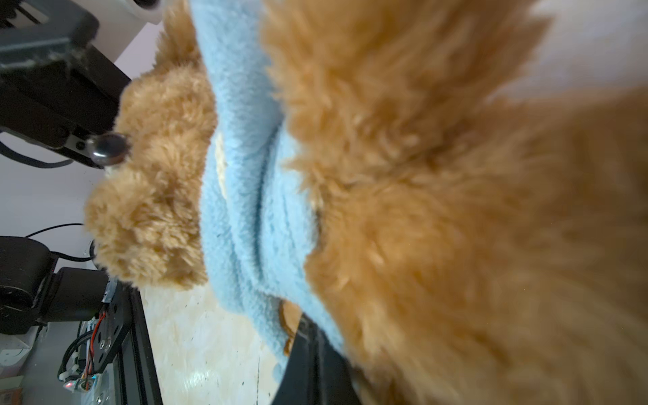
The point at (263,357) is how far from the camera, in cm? The point at (263,357) sits about 15.5 centimetres away.
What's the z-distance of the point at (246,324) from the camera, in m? Looks like 0.174 metres.
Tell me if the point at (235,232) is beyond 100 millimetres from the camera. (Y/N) N.
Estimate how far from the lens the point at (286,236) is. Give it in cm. Depth: 6.7 centimetres.
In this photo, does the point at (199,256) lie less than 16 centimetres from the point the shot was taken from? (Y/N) Y.
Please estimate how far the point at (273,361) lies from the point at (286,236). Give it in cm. approx 12.5 centimetres
